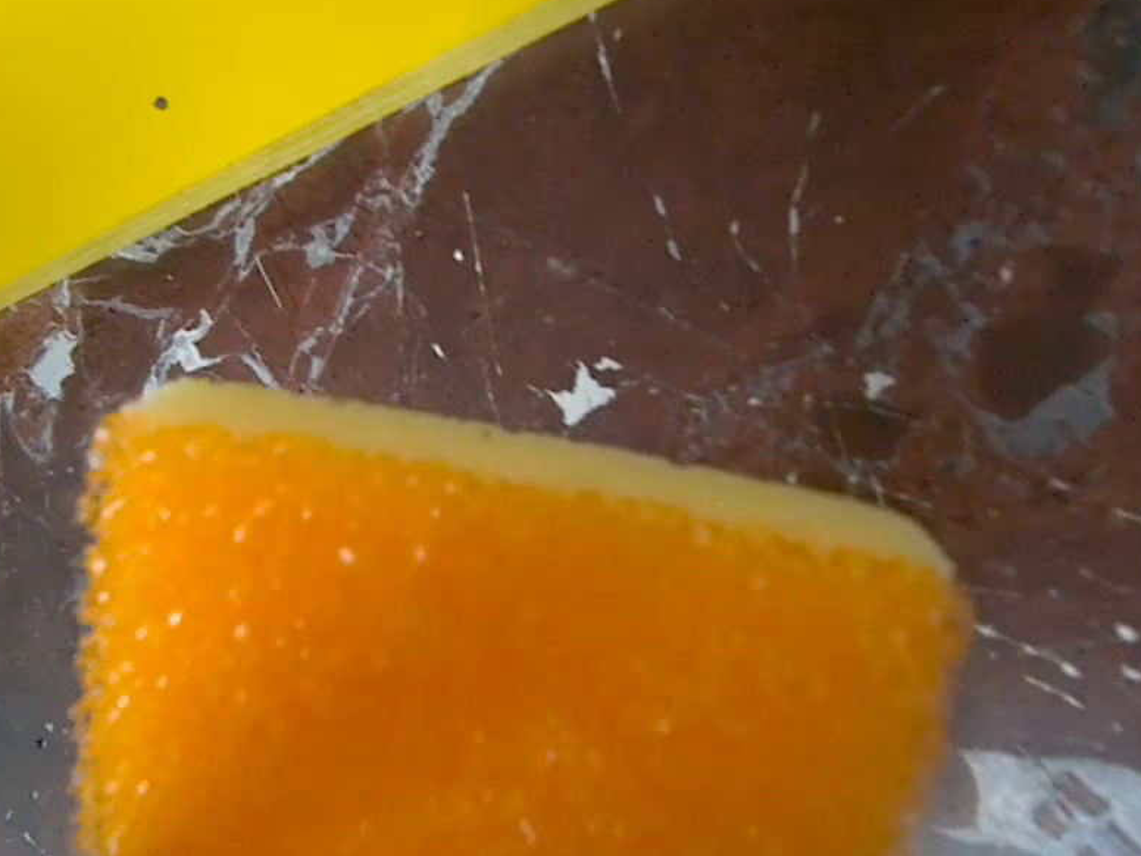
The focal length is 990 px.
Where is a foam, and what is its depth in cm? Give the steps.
Position in the image: (485, 694)
Edges: (82, 808), (909, 826)
Span in pixels = sqrt((909 - 82)^2 + (826 - 808)^2) = 827 px
Real span ≈ 6.6 cm
Distance from the camera = focal length * real span / span in pixels = 990 * 6.6 / 827 = 7.9 cm
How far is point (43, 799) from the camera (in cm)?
27.8
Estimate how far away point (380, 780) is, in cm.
7.8
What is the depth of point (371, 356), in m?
0.215
